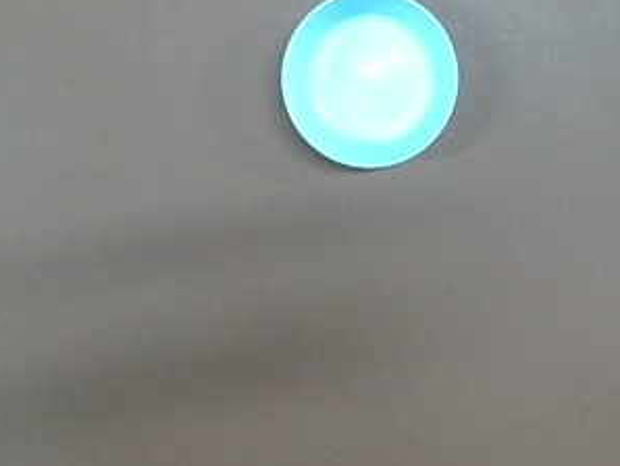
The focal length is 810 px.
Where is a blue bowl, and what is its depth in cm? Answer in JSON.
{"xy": [369, 78], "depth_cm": 58.0}
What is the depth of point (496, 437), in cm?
63.5
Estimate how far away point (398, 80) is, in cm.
58.0
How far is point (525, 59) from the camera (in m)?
0.587
